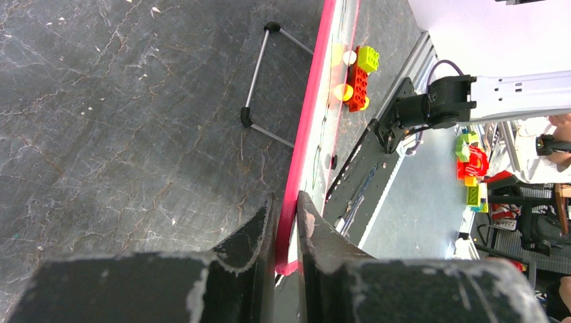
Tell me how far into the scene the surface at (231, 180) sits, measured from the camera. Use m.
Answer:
about 0.350m
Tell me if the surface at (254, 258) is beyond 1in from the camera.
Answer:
yep
